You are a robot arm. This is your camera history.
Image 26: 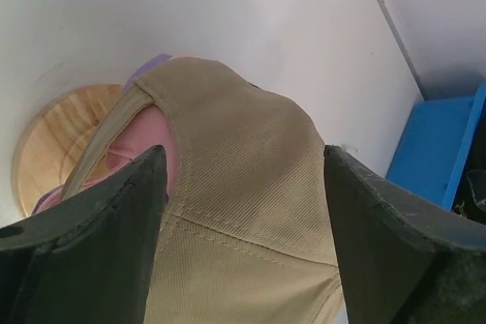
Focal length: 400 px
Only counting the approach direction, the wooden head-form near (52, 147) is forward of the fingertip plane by ten centimetres.
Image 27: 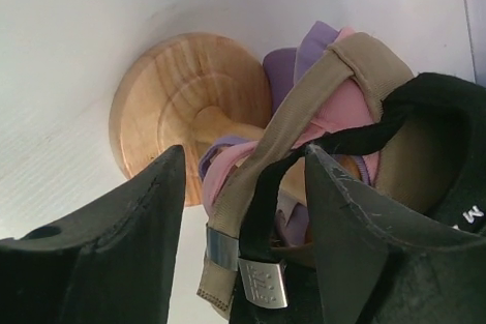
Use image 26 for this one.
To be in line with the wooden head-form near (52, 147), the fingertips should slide sixteen centimetres left.
